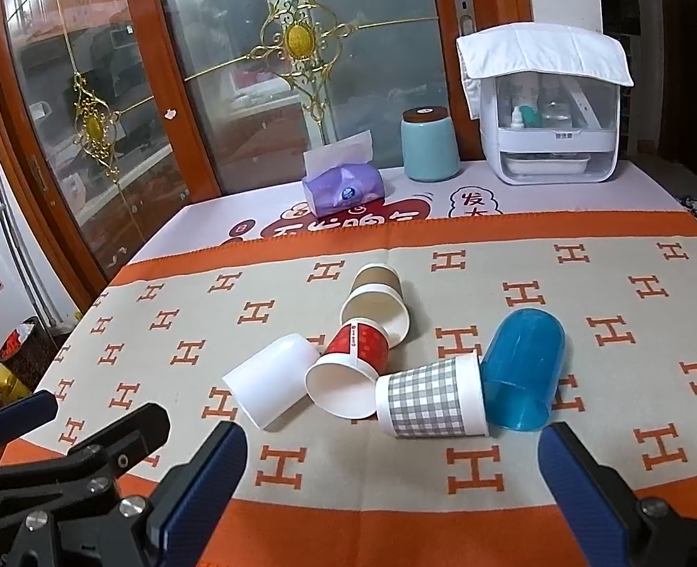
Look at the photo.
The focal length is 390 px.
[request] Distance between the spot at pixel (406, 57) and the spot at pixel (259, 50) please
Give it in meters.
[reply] 0.32 m
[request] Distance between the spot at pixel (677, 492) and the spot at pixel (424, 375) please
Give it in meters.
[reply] 0.25 m
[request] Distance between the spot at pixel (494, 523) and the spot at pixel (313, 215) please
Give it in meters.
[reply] 0.60 m
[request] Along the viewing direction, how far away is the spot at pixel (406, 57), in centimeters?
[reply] 72 cm
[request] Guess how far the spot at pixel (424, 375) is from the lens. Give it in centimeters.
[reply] 29 cm
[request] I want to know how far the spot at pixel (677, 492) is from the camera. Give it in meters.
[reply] 0.19 m
